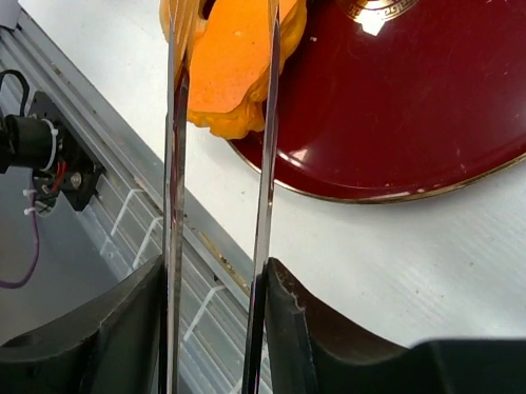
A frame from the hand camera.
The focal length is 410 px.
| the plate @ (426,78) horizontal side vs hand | right |
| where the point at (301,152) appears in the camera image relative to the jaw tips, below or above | above |
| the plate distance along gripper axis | 14cm |
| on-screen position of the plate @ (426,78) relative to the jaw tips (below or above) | above |
